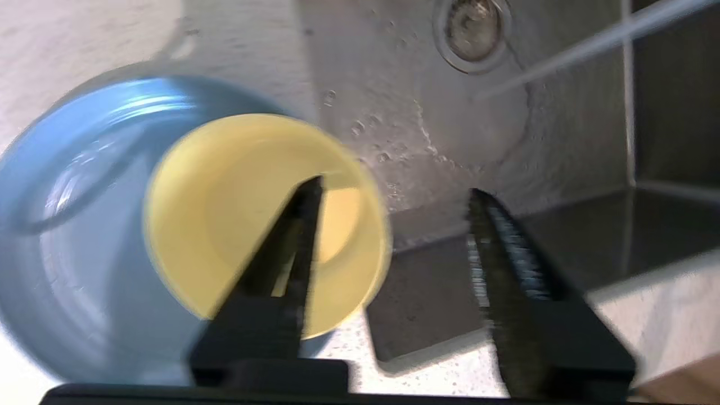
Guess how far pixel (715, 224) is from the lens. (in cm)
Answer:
39.1
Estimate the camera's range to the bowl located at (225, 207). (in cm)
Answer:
22.3
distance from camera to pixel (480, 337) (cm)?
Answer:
30.6
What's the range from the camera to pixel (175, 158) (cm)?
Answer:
18.5
